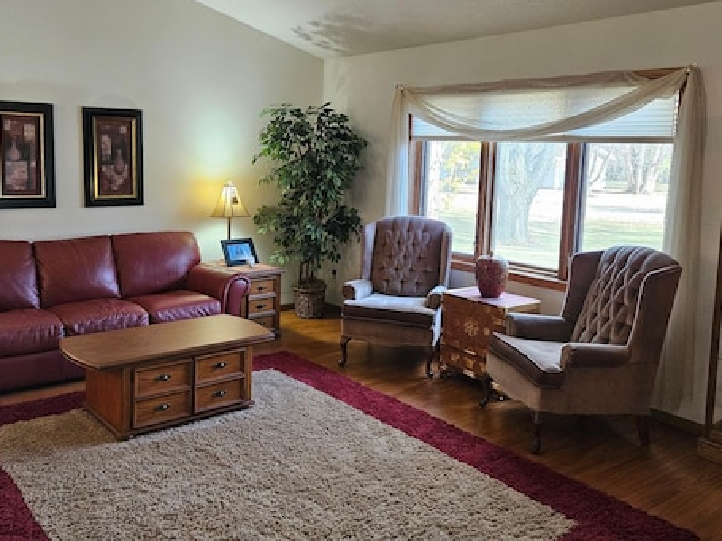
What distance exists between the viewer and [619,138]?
4.24 m

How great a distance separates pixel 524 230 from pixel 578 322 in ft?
3.26

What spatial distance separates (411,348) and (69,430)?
2614mm

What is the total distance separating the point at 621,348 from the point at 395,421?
1256 millimetres

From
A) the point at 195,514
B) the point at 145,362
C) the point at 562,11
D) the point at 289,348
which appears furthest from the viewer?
the point at 289,348

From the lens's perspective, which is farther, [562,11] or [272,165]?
[272,165]

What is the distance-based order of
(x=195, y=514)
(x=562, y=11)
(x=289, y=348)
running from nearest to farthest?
(x=195, y=514) → (x=562, y=11) → (x=289, y=348)

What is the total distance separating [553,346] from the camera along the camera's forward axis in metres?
4.00

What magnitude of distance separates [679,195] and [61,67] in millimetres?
4187

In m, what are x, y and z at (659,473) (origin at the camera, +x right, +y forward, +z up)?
(1.45, 3.46, -0.98)

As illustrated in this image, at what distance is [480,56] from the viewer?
4.98m

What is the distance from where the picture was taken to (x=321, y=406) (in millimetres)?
4022

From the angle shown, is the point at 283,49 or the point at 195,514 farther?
the point at 283,49

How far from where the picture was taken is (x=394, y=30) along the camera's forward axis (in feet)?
16.9

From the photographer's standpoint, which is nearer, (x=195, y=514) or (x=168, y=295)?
(x=195, y=514)

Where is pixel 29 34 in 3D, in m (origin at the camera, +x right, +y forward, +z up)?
(-2.34, 4.62, 1.66)

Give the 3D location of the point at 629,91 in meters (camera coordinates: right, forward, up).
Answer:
(1.60, 4.11, 1.07)

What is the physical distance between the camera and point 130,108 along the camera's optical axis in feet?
17.0

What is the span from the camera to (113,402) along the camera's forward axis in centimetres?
352

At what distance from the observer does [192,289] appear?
5.20 m

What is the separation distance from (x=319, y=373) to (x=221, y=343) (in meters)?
1.10

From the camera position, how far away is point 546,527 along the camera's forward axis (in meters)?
2.88

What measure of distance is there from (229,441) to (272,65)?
3627 mm
